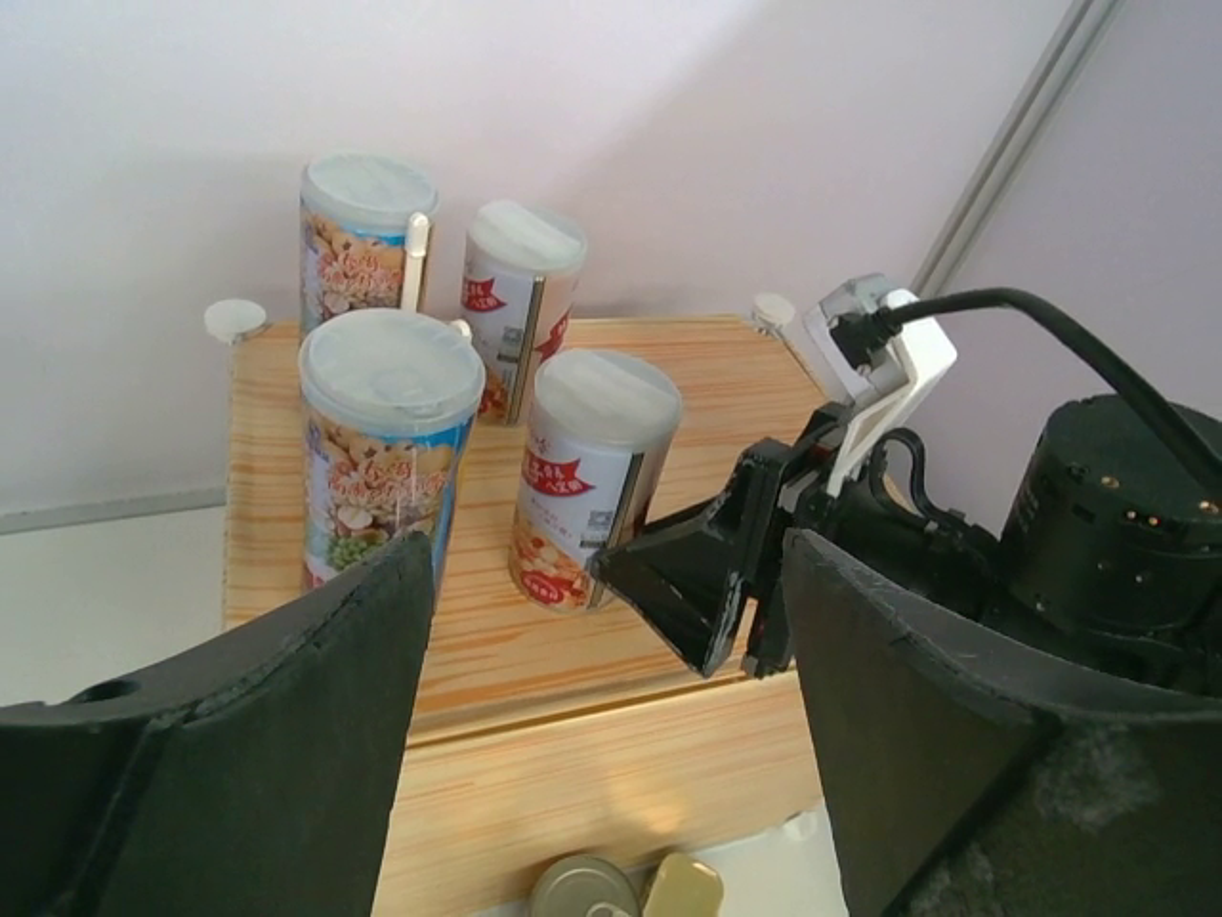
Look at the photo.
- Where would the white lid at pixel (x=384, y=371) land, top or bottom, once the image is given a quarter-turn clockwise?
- top
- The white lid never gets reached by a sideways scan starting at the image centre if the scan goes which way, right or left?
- right
